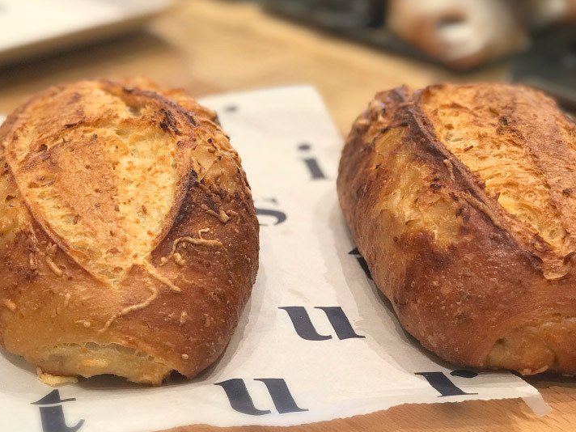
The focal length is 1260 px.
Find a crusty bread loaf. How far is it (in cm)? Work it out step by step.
Pixel: (112, 232)
Opposite edges: (68, 84), (155, 383)
Span in the image = sqrt((155 - 68)**2 + (383 - 84)**2) = 311 px
Real span ~ 13.0 cm
Distance from the camera = focal length * real span / span in the image = 1260 * 13.0 / 311 = 52.7 cm
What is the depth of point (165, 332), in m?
0.505
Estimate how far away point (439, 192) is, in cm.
53.5
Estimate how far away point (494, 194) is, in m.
0.533
